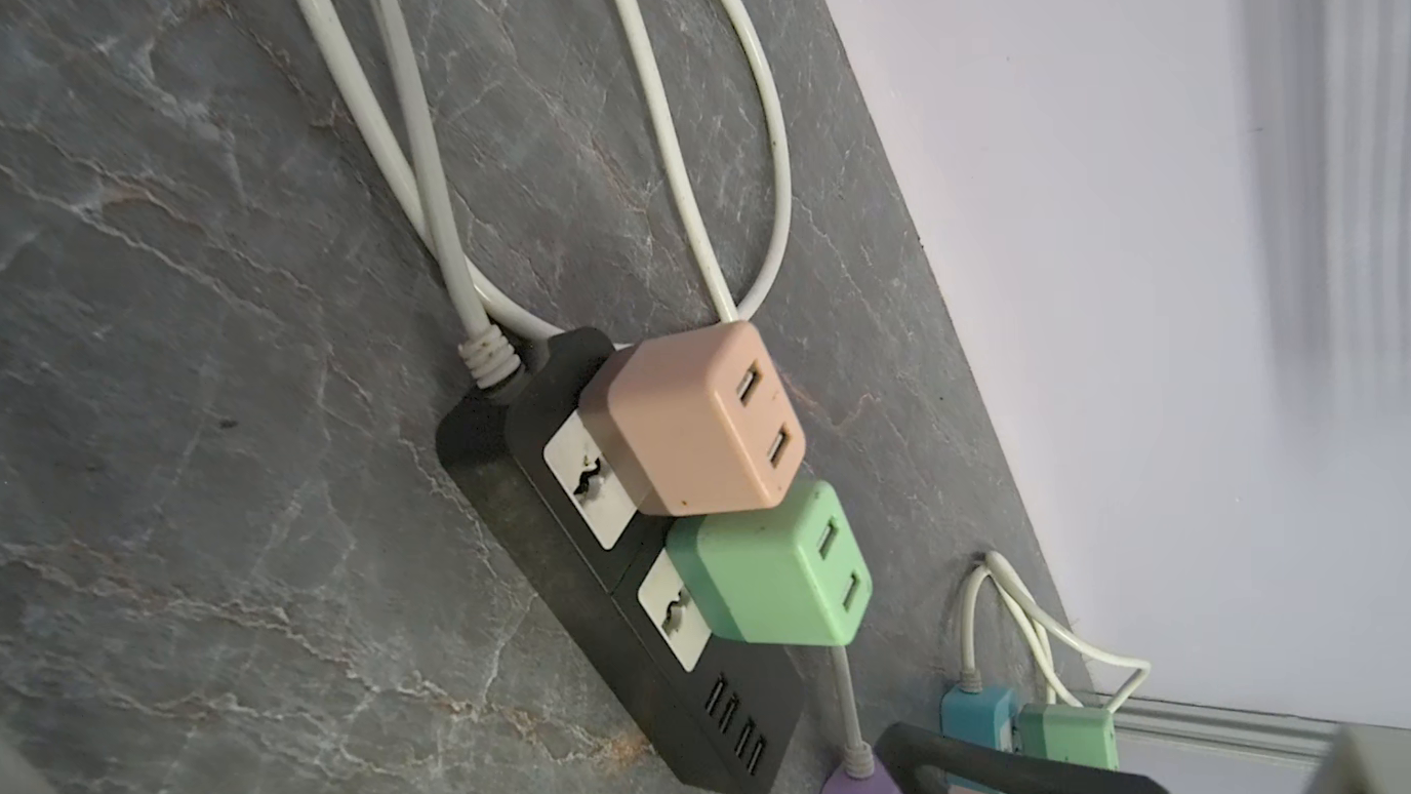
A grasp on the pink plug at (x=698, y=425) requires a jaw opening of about 5 centimeters.
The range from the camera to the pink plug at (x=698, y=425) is 16 centimeters.
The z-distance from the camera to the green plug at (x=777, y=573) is 19 centimeters.
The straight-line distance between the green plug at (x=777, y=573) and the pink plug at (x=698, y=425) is 5 centimeters.
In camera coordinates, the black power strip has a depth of 21 centimeters.
